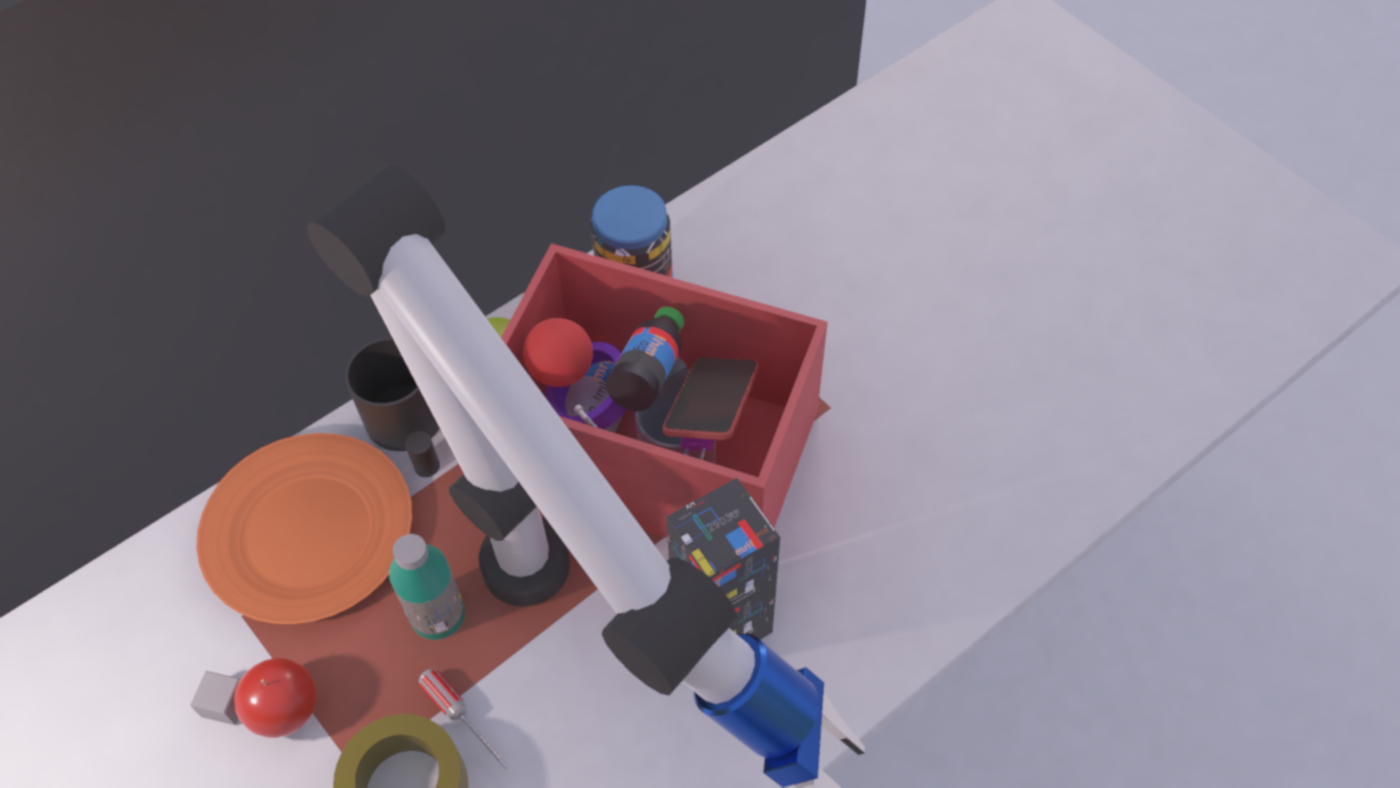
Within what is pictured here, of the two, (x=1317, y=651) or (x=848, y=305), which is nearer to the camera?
(x=848, y=305)

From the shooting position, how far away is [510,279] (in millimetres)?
2079

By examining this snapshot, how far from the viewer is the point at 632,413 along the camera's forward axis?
58.73 inches

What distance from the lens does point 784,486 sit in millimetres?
1397

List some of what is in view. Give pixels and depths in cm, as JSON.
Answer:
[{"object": "cube", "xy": [216, 698], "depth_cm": 128.7}, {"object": "bottle", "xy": [426, 588], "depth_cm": 126.4}]

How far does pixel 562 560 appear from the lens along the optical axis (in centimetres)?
136.2

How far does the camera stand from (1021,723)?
2205 millimetres

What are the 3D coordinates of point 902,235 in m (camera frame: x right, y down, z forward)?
(0.243, -0.190, 1.627)

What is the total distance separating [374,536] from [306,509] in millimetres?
84

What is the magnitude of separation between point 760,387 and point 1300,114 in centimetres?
199.0

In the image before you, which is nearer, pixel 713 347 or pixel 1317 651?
pixel 713 347

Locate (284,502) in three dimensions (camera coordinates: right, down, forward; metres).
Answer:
(-0.440, 0.115, 1.436)

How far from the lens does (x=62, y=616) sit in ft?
4.51

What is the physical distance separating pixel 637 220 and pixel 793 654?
48.3cm

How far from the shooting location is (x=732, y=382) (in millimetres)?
1362

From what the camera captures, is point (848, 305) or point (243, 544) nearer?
point (243, 544)

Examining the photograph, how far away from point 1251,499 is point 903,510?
126.1 centimetres

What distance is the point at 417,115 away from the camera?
1.71 metres
